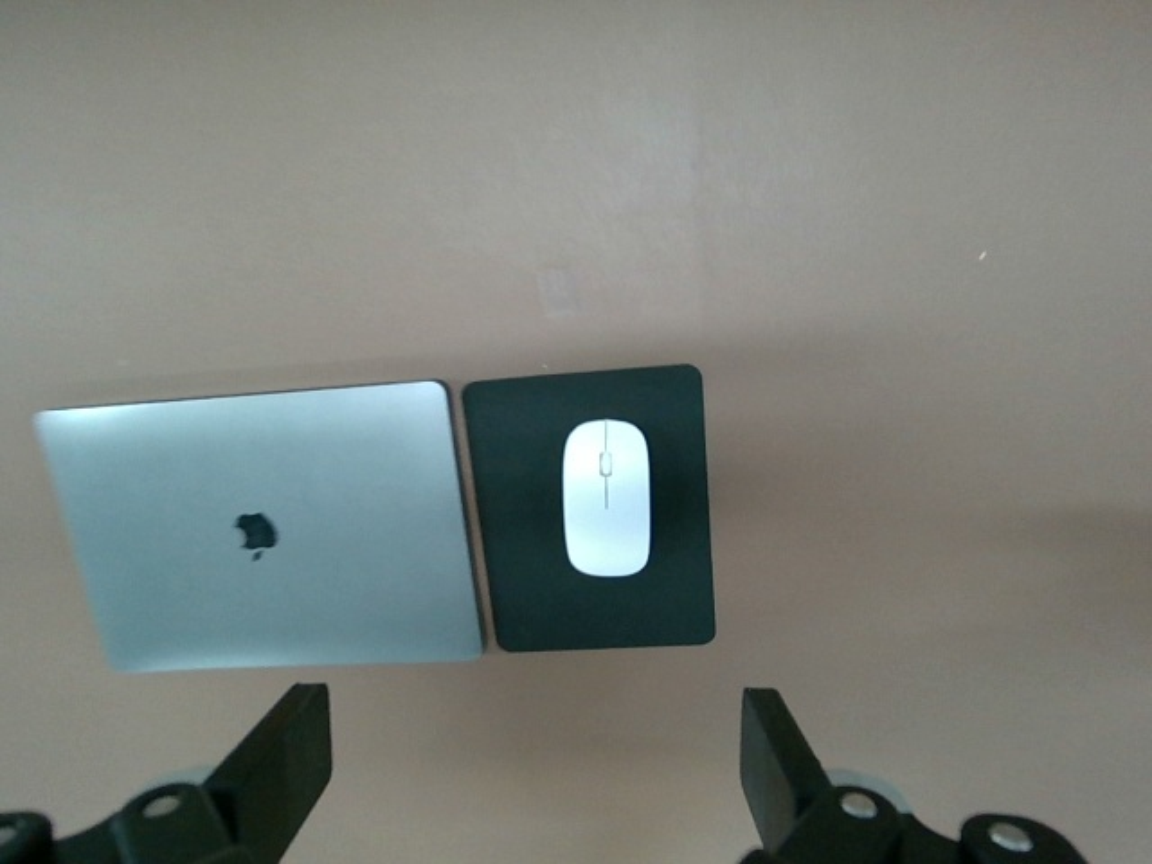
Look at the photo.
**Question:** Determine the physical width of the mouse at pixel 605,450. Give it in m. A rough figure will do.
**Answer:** 0.06m

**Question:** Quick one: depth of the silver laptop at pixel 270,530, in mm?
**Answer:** 501mm

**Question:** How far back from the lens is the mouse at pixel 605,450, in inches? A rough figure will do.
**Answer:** 19in

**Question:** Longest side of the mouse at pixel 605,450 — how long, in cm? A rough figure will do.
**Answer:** 11cm

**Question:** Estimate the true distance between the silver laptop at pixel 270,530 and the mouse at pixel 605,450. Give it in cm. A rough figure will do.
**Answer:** 25cm

